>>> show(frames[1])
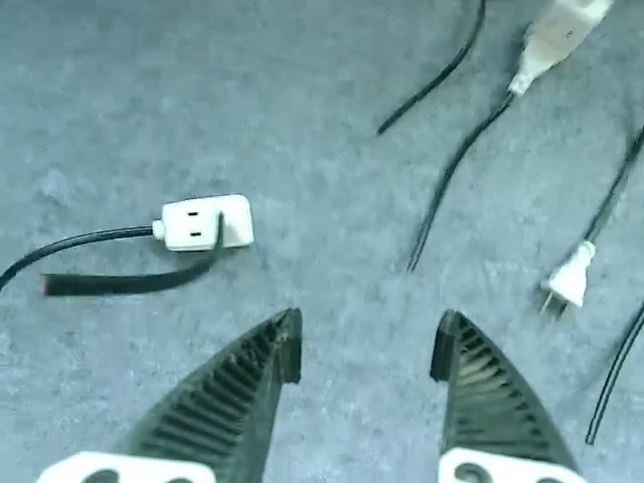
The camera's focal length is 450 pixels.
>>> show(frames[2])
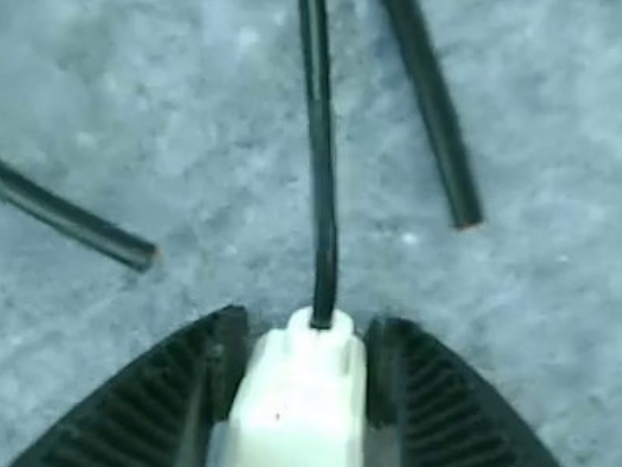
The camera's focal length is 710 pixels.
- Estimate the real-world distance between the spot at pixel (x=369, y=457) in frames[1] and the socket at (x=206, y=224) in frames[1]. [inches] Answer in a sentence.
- The socket at (x=206, y=224) in frames[1] lies at a distance from the spot at pixel (x=369, y=457) in frames[1] of about 6.8 inches.
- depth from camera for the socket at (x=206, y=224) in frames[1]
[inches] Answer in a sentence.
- The socket at (x=206, y=224) in frames[1] appears at a camera distance of 10.4 inches.
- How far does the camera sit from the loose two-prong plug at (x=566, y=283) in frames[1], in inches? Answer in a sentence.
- The camera depth at the loose two-prong plug at (x=566, y=283) in frames[1] is 10.9 inches.
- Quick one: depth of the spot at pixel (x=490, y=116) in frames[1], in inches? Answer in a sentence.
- The depth of the spot at pixel (x=490, y=116) in frames[1] is 11.5 inches.
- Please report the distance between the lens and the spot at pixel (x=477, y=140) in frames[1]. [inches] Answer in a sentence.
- The estimated depth of the spot at pixel (x=477, y=140) in frames[1] from the camera is 11.5 inches.
